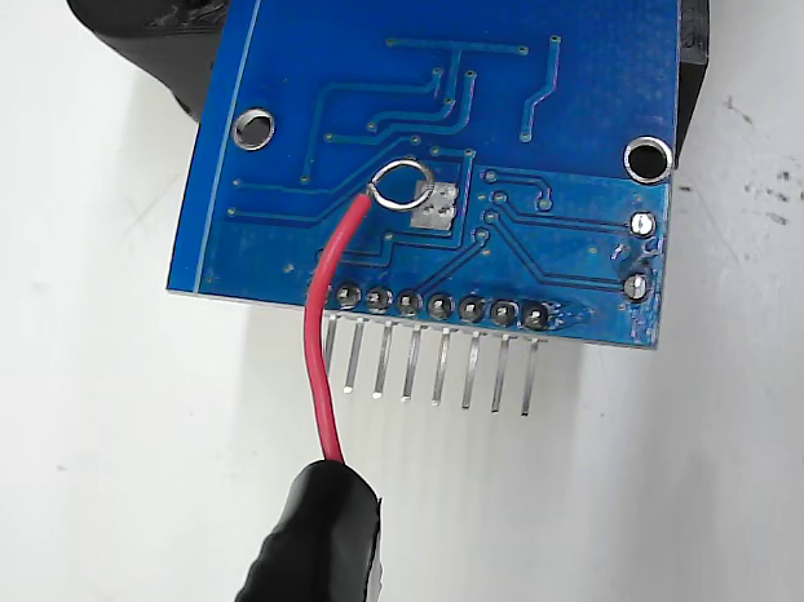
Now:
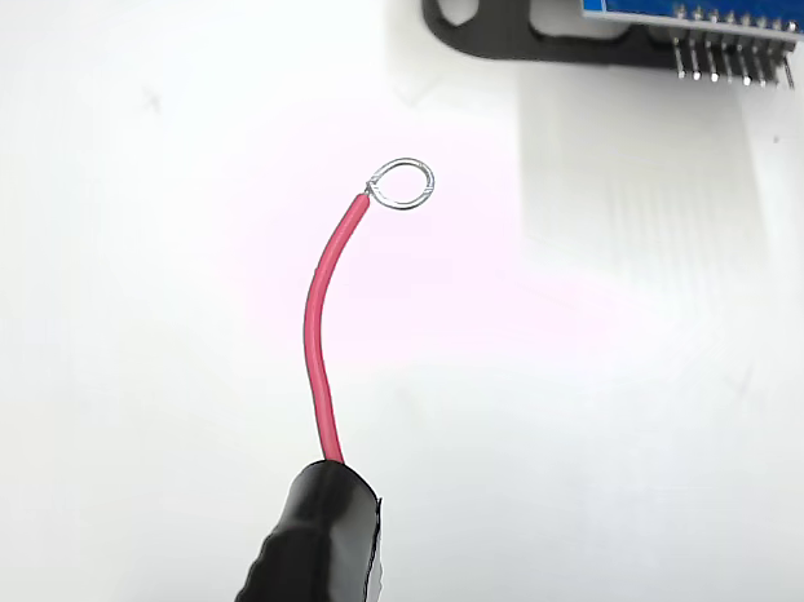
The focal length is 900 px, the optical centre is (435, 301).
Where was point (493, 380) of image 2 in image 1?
out of view
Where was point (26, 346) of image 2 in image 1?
out of view
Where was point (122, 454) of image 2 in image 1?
out of view
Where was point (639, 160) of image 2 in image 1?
[404, 335]
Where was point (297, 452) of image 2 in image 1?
out of view
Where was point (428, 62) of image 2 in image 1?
[170, 153]
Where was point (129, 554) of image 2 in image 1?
out of view
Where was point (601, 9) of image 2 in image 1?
[193, 288]
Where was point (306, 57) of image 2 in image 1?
[50, 141]
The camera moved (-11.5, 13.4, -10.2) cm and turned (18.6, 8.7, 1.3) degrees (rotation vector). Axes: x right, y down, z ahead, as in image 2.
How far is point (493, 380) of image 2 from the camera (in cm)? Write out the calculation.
Same point in image 1: out of view, so can't triangulate
Depth ≈ 27.6 cm
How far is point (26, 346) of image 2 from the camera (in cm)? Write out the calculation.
Same point in image 1: out of view, so can't triangulate
Depth ≈ 28.8 cm
